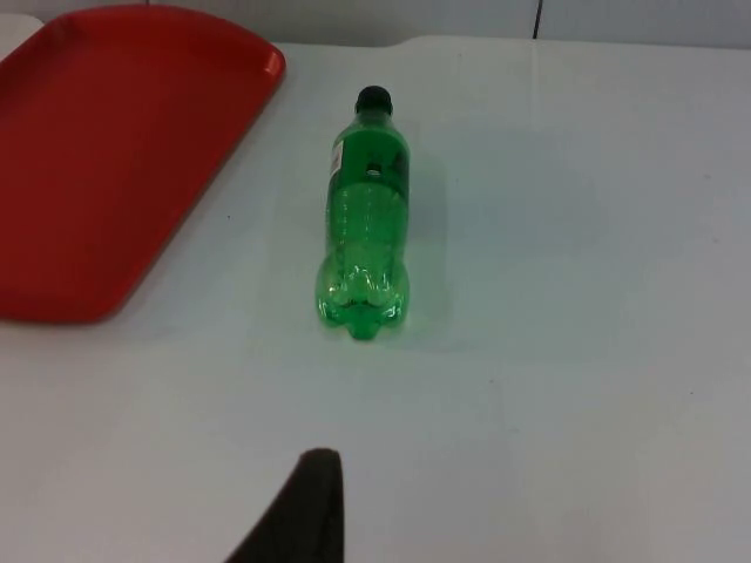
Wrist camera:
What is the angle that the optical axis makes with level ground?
48 degrees.
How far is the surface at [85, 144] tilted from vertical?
90 degrees.
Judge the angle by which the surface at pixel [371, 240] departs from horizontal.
13 degrees.
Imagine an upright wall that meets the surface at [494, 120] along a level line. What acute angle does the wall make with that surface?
90 degrees.
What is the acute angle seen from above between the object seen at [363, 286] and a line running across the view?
88 degrees.
